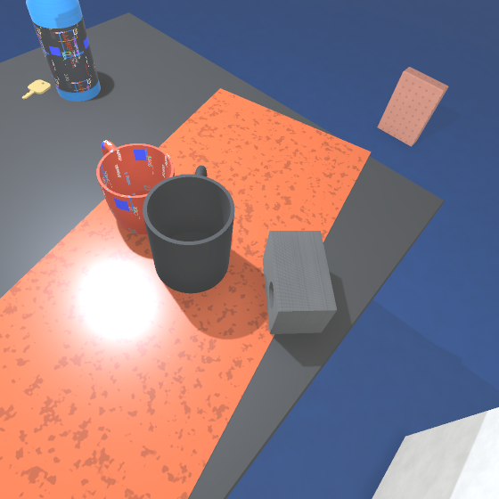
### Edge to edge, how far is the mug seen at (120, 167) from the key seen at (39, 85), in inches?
~7.9 in

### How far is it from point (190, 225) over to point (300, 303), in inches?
~6.5 in

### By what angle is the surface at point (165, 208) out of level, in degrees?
~90 deg

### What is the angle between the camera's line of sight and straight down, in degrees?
~34 deg

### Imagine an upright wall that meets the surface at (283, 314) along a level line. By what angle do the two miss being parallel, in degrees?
~2 deg

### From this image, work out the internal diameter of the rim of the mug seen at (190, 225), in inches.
~3.0 in

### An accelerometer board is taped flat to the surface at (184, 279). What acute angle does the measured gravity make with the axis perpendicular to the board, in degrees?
~90 deg

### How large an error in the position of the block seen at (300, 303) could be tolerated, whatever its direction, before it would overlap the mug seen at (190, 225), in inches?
~1.5 in

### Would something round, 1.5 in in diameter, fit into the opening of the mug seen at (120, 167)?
yep

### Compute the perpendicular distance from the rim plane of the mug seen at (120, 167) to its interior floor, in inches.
~2.7 in

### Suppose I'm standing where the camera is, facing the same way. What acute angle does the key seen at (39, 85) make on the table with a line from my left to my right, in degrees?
~64 deg

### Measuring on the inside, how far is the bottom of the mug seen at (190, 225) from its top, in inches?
~3.6 in

